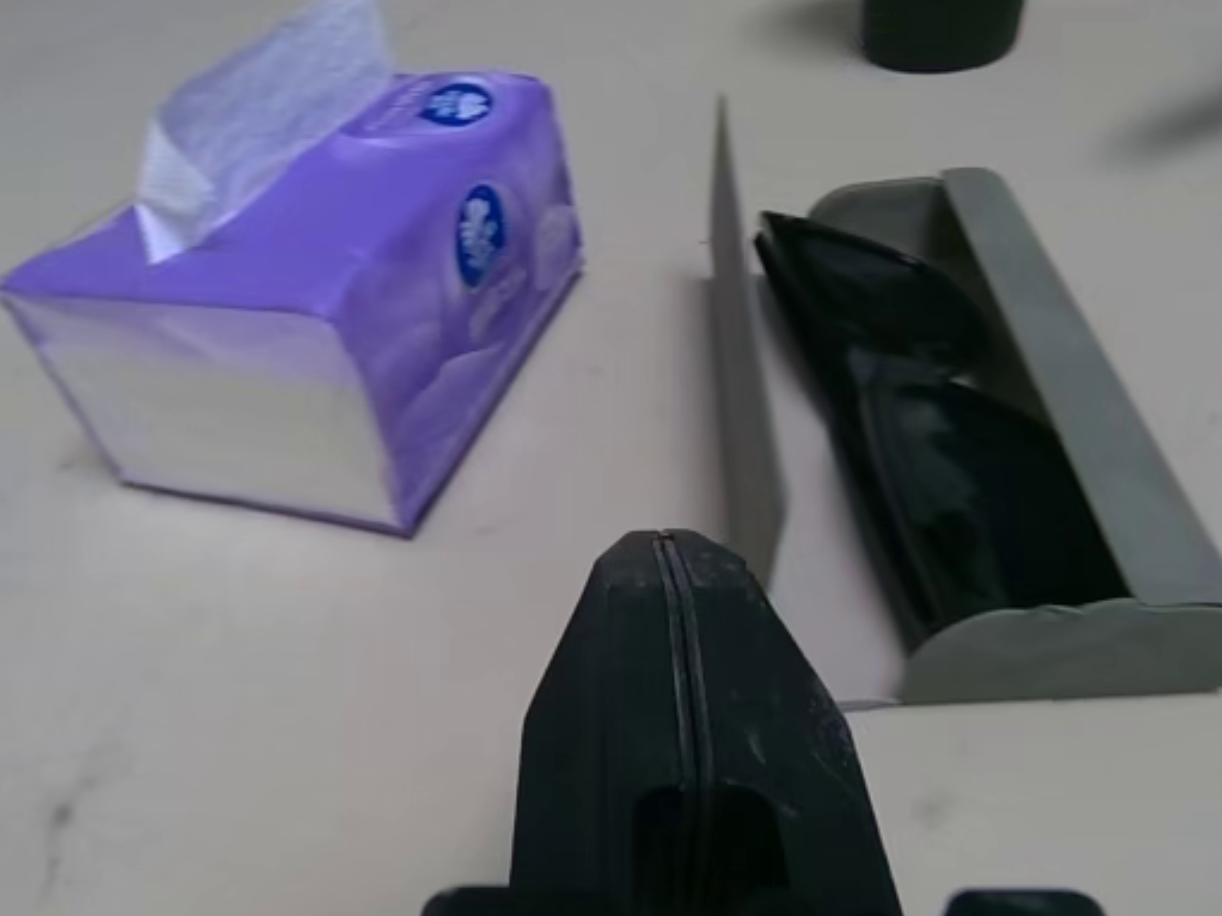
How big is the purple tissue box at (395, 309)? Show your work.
True span ≈ 14.7 cm
Edge pixels: (100, 451), (577, 223)
Span in the image = √((577 - 100)² + (451 - 223)²) = 529 px
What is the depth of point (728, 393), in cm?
23.7
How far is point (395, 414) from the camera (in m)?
0.207
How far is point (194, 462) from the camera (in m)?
0.235
